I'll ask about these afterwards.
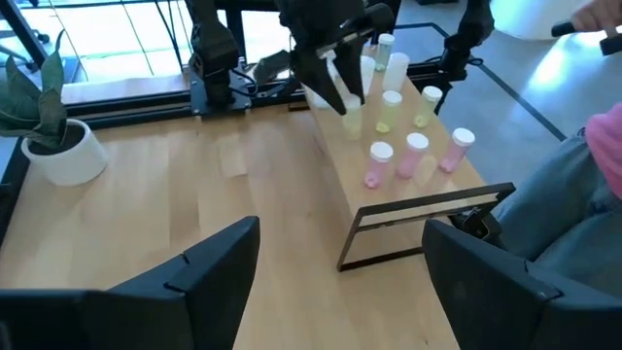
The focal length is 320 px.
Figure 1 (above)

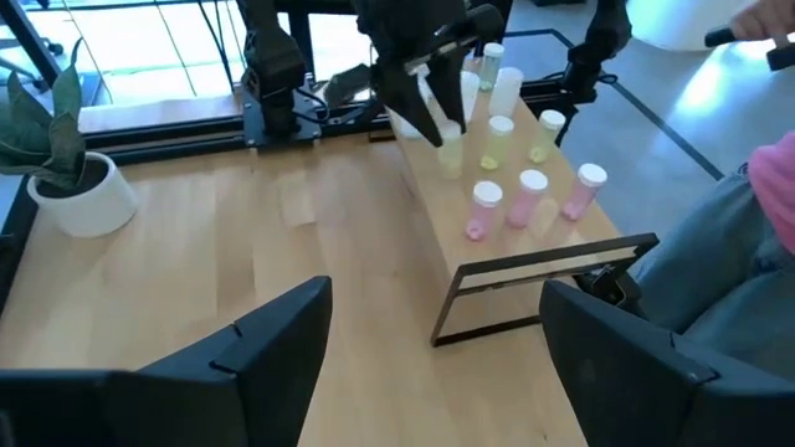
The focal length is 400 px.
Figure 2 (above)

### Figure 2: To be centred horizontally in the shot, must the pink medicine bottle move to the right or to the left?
left

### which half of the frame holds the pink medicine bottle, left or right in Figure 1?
right

